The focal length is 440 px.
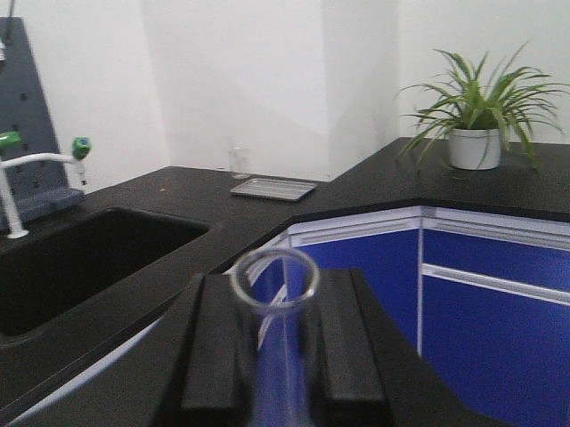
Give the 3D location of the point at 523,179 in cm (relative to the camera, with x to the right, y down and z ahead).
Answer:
(70.3, -4.4, 125.9)

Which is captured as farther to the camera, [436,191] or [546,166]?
[546,166]

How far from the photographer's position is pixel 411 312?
4.371 ft

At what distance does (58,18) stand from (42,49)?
11.1cm

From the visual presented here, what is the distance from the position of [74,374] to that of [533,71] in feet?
5.547

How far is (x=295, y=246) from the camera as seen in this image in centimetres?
112.3

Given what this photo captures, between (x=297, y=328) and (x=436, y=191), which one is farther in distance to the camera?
(x=436, y=191)

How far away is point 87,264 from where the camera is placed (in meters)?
1.237

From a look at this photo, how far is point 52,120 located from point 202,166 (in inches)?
20.60

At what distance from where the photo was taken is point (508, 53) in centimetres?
161.9

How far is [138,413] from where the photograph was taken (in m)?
0.064

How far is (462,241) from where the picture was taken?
3.916 ft

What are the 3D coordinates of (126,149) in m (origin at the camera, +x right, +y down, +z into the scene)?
(-0.529, -0.159, 1.564)

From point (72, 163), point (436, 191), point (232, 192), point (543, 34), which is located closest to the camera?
point (72, 163)

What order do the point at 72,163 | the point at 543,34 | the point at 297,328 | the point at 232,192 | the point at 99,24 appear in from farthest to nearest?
the point at 543,34 → the point at 99,24 → the point at 232,192 → the point at 72,163 → the point at 297,328

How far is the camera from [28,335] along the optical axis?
2.332ft

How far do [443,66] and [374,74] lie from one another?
1.140 ft

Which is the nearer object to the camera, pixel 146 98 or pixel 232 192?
pixel 232 192

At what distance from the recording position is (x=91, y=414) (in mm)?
64

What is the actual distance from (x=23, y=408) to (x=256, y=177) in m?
0.987

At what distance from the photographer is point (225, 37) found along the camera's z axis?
1.411 meters

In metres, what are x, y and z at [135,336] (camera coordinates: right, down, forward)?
(-0.226, 0.230, 0.715)

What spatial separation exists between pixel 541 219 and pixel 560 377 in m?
0.459
